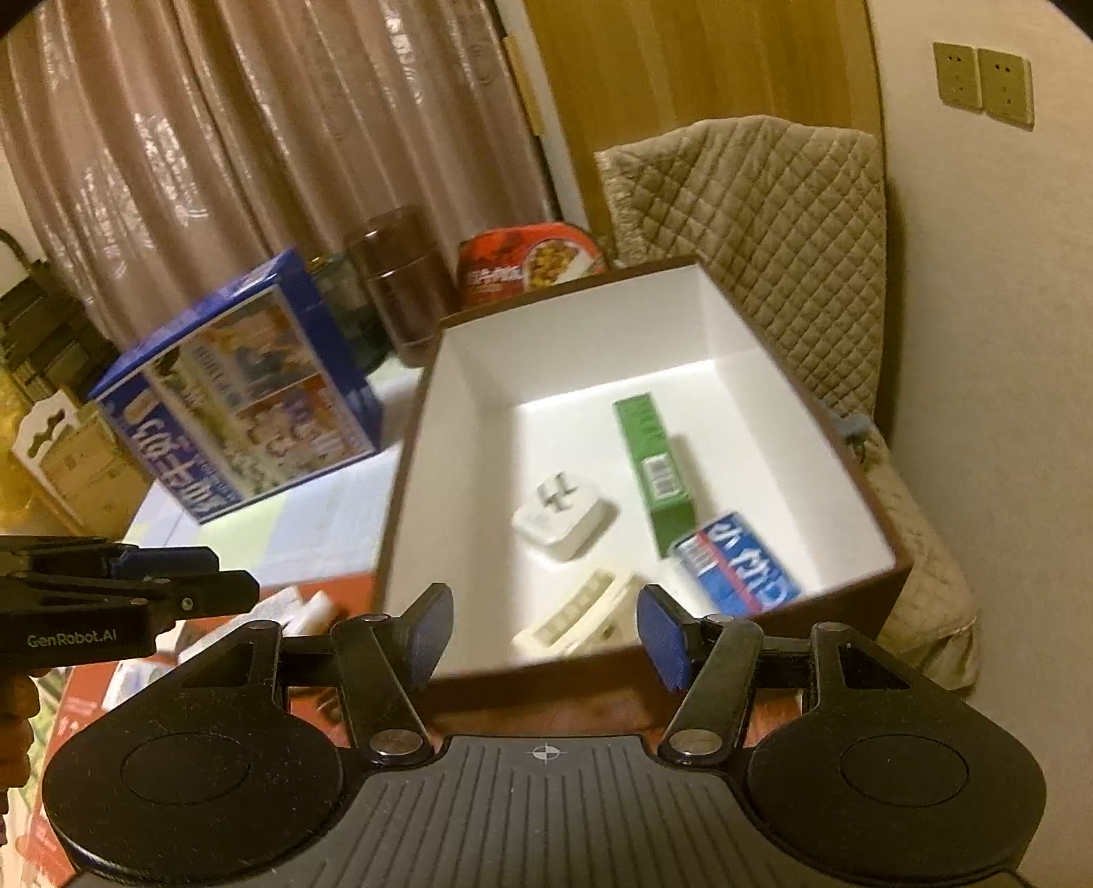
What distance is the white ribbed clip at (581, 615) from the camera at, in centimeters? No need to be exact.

31cm.

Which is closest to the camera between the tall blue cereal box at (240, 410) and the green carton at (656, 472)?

The green carton.

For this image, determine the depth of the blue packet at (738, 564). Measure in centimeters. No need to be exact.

29cm.

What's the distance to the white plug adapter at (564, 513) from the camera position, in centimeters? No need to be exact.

36cm.

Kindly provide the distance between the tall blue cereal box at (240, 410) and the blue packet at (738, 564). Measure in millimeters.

472mm.

